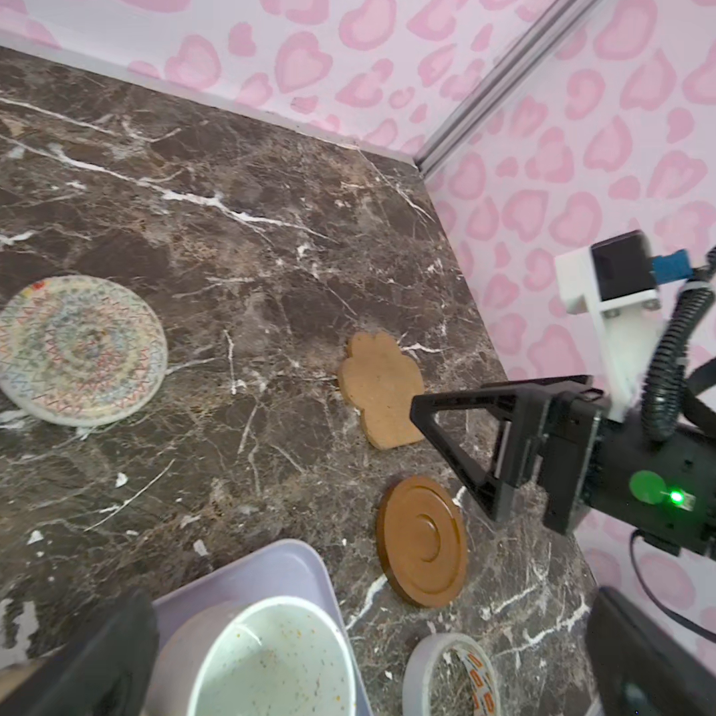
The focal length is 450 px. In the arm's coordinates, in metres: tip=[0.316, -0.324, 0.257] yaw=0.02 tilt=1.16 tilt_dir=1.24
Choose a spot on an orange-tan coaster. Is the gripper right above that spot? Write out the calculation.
Orange-tan coaster: pixel (382, 382)
Going straight down, the gripper lands at: (98, 651)
Offset right in the image ≈ 0.204 m
Offset up in the image ≈ 0.226 m
Image right, in the arm's axes = (cos(yaw), sin(yaw)) = (cos(0.02), sin(0.02)) = (1.000, 0.020)
Image up, in the arm's axes = (-sin(yaw), cos(yaw)) = (-0.020, 1.000)
Move = offset right * image right + offset up * image up = 0.204 * (1.000, 0.020) + 0.226 * (-0.020, 1.000) = (0.199, 0.230) m
Target = tip + move = (0.316, -0.324) + (0.199, 0.230) = (0.515, -0.094) m
Length of the move = sqrt(0.199^2 + 0.230^2) = 0.304 m
Lined up (within 0.02 m)? 0.304 >= 0.02, so no
